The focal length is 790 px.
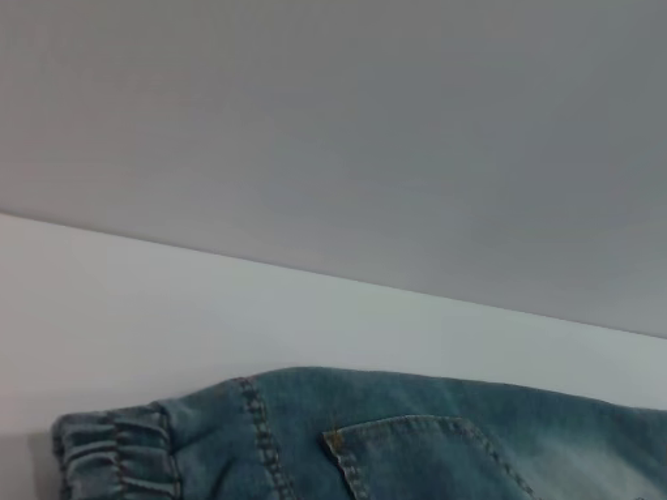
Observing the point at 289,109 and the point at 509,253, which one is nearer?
the point at 289,109

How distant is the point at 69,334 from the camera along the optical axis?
0.342 meters

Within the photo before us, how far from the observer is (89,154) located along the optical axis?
36.0 centimetres

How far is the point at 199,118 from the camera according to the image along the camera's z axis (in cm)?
36.0

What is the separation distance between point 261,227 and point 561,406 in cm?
22.5

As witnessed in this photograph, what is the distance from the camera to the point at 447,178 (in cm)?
43.3

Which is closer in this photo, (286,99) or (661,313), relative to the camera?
(286,99)

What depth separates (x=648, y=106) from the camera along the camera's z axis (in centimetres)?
43.0

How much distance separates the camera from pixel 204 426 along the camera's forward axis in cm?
31.8

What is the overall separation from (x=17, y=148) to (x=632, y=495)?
0.386 metres

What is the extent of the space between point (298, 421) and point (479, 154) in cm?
17.4

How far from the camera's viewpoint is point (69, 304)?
0.354 meters

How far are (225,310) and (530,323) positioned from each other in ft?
0.853

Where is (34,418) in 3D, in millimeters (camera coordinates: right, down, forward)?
(-113, 64, 304)

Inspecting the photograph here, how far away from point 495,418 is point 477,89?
18.2cm

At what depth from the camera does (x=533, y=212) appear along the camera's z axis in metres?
0.479

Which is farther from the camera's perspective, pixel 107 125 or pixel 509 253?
pixel 509 253

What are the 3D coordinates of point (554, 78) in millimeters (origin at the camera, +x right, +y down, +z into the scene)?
(109, -84, 394)

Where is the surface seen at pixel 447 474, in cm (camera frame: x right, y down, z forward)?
(5.5, 10.8, 38.0)

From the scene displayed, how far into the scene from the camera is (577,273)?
55.2cm

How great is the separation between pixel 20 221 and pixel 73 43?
0.098 metres
